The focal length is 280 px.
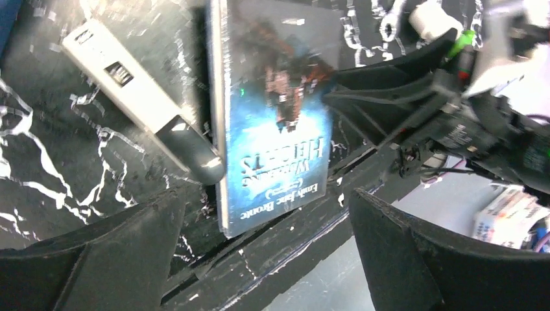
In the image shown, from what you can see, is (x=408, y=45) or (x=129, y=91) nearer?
(x=129, y=91)

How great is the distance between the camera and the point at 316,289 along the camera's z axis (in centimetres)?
45.7

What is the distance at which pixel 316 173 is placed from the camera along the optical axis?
33.9 centimetres

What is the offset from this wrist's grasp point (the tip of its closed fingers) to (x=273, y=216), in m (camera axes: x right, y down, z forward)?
(0.006, 0.047, 0.163)

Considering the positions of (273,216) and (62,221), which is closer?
(62,221)

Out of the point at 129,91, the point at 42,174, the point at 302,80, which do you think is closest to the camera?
the point at 129,91

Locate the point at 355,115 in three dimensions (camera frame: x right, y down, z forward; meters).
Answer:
(0.091, -0.045, 0.297)

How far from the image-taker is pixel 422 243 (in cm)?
7.7

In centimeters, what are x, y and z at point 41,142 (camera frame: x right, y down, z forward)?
(-17.6, -1.2, 21.4)

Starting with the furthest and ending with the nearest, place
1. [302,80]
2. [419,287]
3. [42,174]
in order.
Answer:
[302,80] > [42,174] > [419,287]

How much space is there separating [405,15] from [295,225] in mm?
318

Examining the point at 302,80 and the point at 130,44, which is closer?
the point at 130,44

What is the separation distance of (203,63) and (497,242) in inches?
30.96

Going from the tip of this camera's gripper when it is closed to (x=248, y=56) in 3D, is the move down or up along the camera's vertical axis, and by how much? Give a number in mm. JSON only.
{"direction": "up", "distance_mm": 104}

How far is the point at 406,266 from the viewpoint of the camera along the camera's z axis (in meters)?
0.085

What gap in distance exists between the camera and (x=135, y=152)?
25.1 centimetres

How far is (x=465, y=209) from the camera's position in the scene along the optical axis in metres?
0.667

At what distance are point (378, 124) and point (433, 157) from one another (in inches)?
11.73

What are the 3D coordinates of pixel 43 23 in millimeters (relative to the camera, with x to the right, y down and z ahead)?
(-158, -94, 193)

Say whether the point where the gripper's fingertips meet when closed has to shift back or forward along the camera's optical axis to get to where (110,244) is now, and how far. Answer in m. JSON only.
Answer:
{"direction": "back", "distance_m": 0.070}

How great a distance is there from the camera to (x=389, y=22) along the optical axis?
357 millimetres

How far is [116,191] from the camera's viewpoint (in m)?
0.253

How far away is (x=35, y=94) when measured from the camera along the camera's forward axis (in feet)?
0.665

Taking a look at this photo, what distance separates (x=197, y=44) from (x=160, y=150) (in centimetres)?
10.3

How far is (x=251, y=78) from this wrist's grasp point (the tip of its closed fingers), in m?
0.131

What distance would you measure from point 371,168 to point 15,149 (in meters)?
0.417

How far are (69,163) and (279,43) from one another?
0.207 metres
